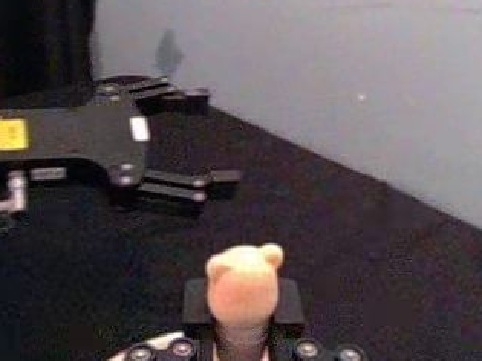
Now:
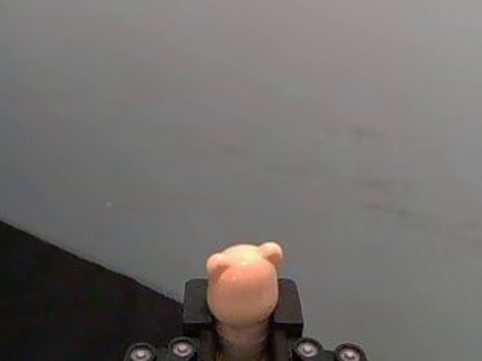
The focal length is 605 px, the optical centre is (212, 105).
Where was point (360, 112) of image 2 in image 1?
out of view
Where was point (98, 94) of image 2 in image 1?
out of view
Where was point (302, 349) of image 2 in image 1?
on the gripper
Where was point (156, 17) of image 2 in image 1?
out of view
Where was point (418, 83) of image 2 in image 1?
out of view
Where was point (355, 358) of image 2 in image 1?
on the gripper
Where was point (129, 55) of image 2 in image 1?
out of view
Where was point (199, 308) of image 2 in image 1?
on the gripper
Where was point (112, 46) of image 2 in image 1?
out of view
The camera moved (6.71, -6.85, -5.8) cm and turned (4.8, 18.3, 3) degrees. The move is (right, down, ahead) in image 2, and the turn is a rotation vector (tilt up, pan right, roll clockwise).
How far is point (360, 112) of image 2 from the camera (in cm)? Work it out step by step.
Same point in image 1: out of view, so can't triangulate
Estimated depth: about 47.7 cm
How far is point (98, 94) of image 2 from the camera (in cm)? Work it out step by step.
Same point in image 1: out of view, so can't triangulate
Estimated depth: about 63.6 cm
